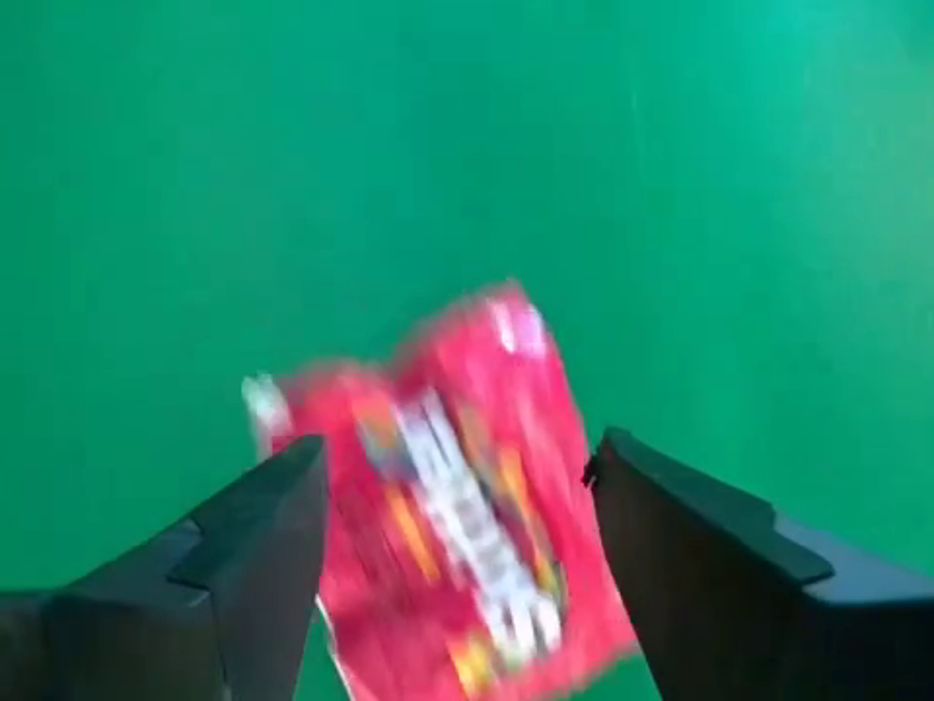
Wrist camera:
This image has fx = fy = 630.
Find the distance between the red packet at (444, 495) and the camera. Use millimetres.
Answer:
139 millimetres
How much up or down, in gripper terms, separates the jaws' aim from the red packet at (444, 495) in millimetres?
Answer:
down 23 millimetres
What's the horizontal offset of the red packet at (444, 495) from the tool tip in this view in millimetres?
Answer:
left 3 millimetres
